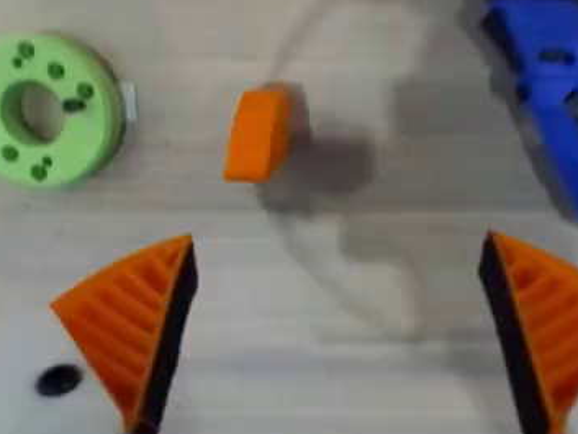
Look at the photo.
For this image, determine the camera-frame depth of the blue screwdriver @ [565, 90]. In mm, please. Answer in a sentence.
The distance from the camera to the blue screwdriver @ [565, 90] is 293 mm.
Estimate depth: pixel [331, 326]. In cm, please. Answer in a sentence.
Measured from the camera, pixel [331, 326] is 38.5 cm away.
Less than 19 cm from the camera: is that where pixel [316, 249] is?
no
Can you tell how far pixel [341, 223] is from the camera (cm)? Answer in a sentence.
Measured from the camera, pixel [341, 223] is 36.6 cm away.
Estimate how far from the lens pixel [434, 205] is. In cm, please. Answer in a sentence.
The camera sees pixel [434, 205] at a depth of 35.6 cm.
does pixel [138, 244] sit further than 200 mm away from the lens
yes
